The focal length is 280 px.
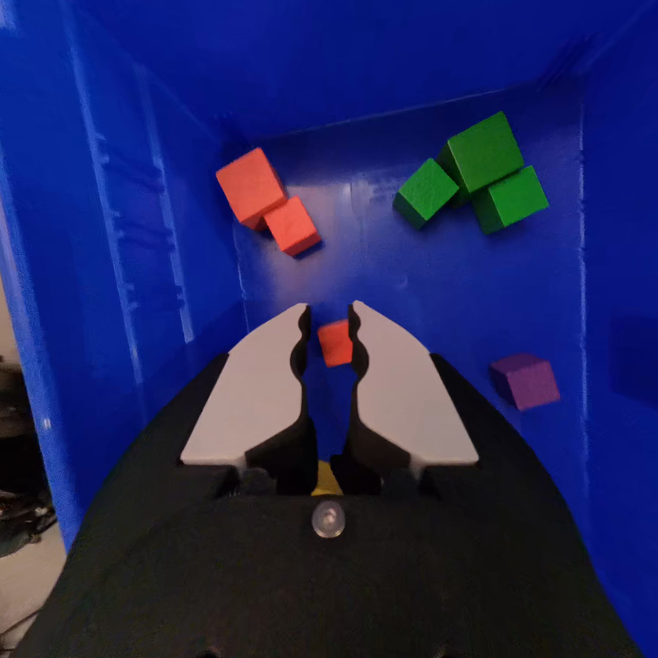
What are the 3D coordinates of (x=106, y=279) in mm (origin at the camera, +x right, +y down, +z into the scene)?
(-68, -15, 85)

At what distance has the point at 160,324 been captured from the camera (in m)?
0.103

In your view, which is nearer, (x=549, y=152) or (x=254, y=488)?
(x=254, y=488)

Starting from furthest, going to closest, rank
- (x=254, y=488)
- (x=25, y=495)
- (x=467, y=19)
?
(x=25, y=495) → (x=467, y=19) → (x=254, y=488)

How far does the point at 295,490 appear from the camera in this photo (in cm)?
15.7

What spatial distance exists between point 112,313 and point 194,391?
37 millimetres

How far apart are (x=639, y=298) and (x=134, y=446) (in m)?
0.188

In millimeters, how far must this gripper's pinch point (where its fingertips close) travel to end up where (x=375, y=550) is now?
109

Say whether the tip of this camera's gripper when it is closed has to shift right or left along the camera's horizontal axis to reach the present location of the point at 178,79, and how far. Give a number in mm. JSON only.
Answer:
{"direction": "left", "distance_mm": 61}

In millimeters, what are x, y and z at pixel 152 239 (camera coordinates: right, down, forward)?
(-66, -33, 103)

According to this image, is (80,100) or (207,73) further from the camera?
(207,73)

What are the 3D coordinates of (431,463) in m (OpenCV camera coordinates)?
(0.023, 0.030, 0.062)

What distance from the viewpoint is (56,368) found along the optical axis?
7.0cm

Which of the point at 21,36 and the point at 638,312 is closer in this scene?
the point at 21,36

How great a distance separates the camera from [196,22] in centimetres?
9.1

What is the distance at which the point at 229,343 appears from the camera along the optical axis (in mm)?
147

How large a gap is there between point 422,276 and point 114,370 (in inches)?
5.55

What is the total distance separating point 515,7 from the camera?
0.100 m

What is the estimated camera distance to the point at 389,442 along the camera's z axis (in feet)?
0.215

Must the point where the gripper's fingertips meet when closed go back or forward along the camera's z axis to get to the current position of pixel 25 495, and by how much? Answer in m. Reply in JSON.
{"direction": "forward", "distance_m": 0.063}

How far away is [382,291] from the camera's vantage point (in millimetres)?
155

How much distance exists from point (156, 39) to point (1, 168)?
0.072 m

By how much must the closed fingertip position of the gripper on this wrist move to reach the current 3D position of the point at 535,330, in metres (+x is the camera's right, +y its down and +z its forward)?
(0.110, 0.011, 0.005)

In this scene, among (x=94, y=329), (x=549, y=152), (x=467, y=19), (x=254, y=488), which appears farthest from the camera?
(x=549, y=152)

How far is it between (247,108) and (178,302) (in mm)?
97

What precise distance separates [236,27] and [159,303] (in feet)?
0.325

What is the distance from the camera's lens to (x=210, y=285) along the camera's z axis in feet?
0.440
